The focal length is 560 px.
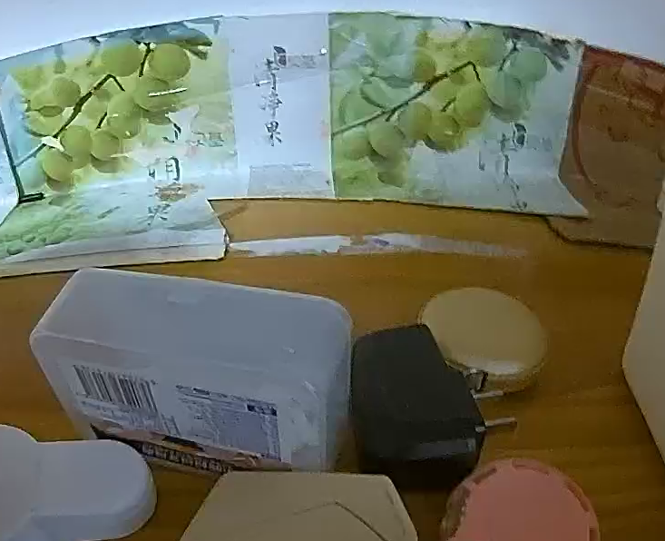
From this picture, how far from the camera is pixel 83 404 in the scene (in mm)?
152

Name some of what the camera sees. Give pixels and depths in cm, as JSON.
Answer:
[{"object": "barcoded box", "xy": [191, 380], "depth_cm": 13.3}, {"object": "black charger", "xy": [409, 408], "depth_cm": 16.1}, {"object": "round beige compact", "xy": [486, 335], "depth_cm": 20.4}, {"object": "white holder", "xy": [19, 498], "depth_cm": 13.4}]

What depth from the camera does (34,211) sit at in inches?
12.66

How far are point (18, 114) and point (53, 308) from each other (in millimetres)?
227

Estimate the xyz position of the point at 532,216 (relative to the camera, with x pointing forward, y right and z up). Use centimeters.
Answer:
(31.8, 11.8, 3.6)

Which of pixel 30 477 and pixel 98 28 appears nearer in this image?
pixel 30 477

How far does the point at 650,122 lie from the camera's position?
0.339 metres

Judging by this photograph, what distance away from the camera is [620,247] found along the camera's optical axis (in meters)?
0.299

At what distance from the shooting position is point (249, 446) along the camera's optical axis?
0.143m

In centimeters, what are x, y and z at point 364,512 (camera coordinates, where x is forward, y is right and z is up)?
(13.1, 0.9, -6.0)

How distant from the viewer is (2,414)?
0.184 m

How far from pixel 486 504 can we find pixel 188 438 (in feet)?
0.285

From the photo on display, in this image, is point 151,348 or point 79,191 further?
point 79,191

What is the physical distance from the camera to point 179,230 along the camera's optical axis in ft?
0.945

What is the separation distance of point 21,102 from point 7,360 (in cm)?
18.3

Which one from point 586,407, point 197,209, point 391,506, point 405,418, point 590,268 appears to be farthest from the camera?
point 197,209

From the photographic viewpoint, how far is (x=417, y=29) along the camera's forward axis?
0.302 meters

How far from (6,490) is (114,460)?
0.116 ft
